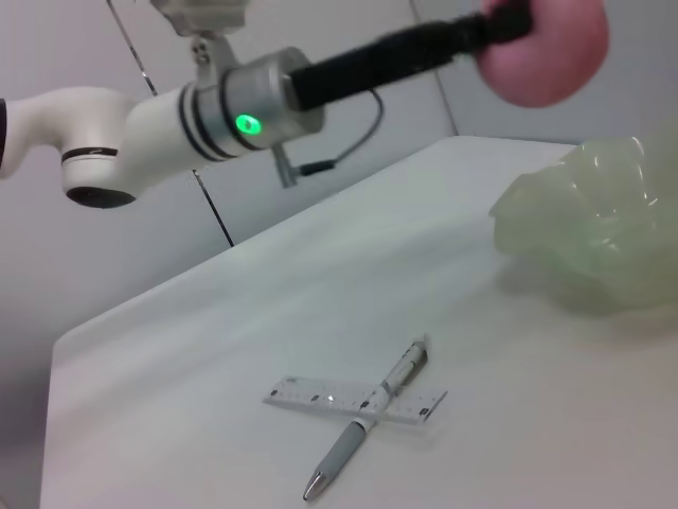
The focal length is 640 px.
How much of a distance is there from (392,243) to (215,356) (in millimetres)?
208

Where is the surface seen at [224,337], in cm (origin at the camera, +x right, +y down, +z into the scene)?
(-11.4, 7.6, 59.8)

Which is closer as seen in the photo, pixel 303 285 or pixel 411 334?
pixel 411 334

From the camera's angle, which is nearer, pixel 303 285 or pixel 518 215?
pixel 518 215

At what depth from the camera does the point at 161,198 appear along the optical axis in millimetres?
829

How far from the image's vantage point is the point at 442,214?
666mm

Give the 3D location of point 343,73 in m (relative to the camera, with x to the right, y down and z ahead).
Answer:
(-0.001, -0.110, 0.387)

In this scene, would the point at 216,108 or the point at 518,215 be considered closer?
the point at 216,108

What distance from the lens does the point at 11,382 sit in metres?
0.791

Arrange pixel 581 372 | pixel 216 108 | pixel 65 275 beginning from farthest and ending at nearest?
pixel 65 275, pixel 216 108, pixel 581 372

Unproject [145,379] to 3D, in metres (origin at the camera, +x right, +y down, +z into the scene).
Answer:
(-0.180, 0.111, 0.580)

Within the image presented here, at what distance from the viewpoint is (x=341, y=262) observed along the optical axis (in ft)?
2.141

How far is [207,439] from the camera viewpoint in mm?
455

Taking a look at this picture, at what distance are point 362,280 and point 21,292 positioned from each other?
442mm

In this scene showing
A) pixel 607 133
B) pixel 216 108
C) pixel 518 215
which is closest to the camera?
pixel 216 108

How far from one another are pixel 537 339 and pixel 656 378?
0.081 metres

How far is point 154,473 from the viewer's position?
1.450ft

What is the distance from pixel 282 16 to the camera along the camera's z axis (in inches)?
32.28

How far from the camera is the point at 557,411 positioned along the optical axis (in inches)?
13.82

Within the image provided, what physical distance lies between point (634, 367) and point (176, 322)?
1.516ft

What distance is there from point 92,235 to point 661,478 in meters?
0.692

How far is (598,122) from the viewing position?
657 millimetres

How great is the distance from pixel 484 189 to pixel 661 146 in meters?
0.208
